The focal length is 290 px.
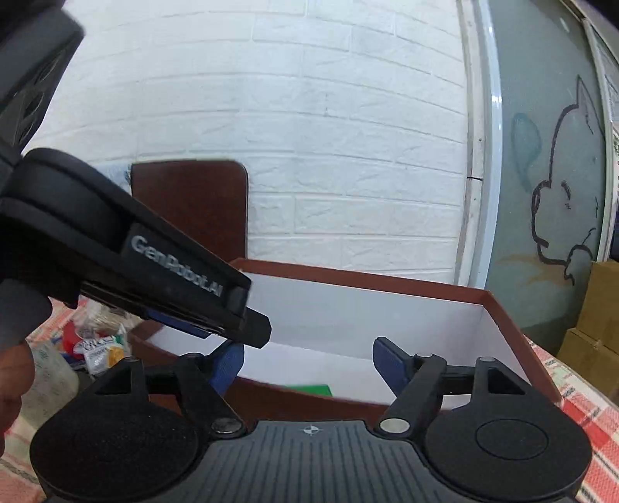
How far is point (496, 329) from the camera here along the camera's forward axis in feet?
0.72

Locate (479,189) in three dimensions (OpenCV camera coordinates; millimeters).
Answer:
(374, -192, 553)

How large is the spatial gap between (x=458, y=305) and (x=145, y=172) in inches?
19.51

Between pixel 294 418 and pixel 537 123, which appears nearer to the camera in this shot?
pixel 294 418

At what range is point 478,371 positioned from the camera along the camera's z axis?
0.08 meters

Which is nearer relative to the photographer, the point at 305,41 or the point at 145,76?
the point at 145,76

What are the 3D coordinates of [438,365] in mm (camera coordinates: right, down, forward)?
(42, 31, 86)

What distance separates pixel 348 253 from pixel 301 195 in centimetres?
14.3

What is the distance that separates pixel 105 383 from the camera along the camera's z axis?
64mm

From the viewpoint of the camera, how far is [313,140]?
472mm

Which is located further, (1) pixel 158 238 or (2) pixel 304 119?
(2) pixel 304 119

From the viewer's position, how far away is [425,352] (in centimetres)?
29.1

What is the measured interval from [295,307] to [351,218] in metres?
0.27

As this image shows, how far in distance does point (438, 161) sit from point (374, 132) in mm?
158

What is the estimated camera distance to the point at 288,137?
0.46 meters

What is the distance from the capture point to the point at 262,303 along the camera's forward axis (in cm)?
32.2

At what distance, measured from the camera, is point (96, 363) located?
22.4 cm

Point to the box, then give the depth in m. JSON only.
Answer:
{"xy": [368, 279], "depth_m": 0.290}

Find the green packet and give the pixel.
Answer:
(310, 389)
